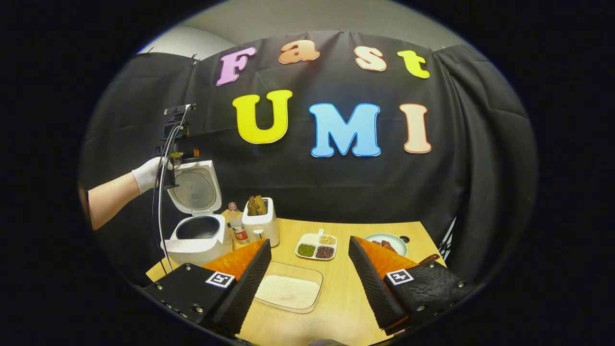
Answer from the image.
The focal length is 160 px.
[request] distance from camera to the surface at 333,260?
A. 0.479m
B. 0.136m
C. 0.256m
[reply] A. 0.479m
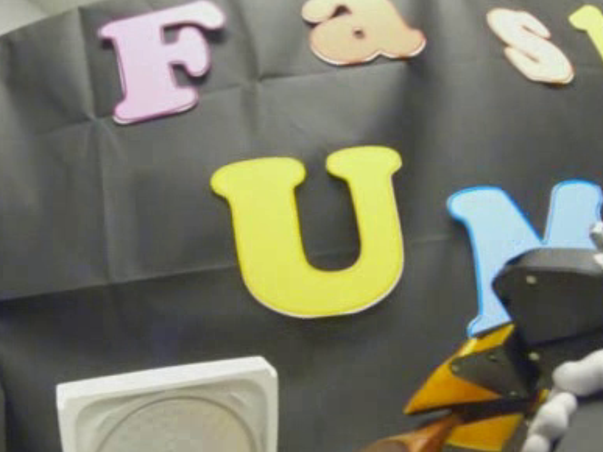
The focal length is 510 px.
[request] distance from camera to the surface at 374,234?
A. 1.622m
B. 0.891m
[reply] B. 0.891m
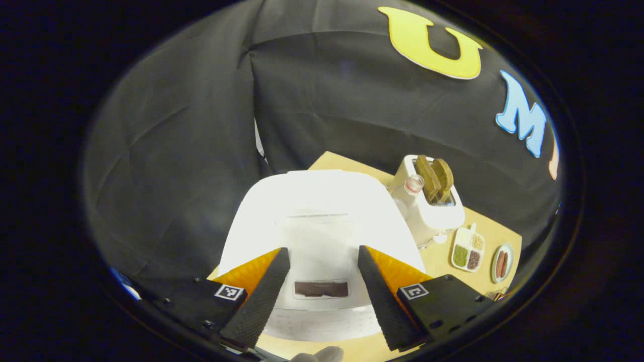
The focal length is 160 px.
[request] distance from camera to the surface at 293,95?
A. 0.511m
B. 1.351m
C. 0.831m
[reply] A. 0.511m
